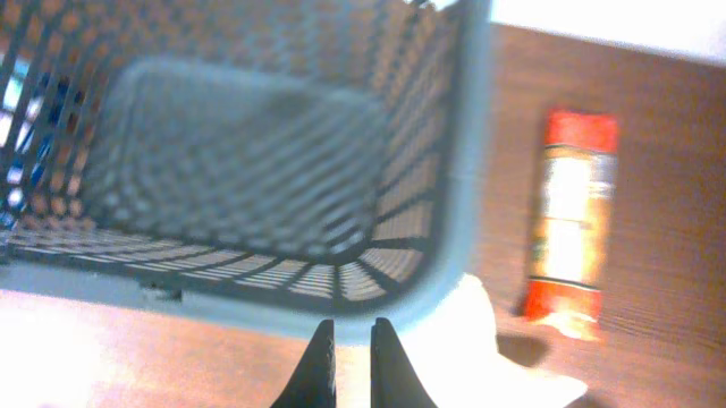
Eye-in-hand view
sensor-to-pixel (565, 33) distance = 55.0 cm
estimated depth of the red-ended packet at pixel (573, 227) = 46.6 cm
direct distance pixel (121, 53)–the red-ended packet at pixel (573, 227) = 59.6 cm
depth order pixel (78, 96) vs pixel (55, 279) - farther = Pixel (78, 96)
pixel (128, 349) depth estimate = 44.9 cm
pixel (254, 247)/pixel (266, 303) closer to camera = Pixel (266, 303)
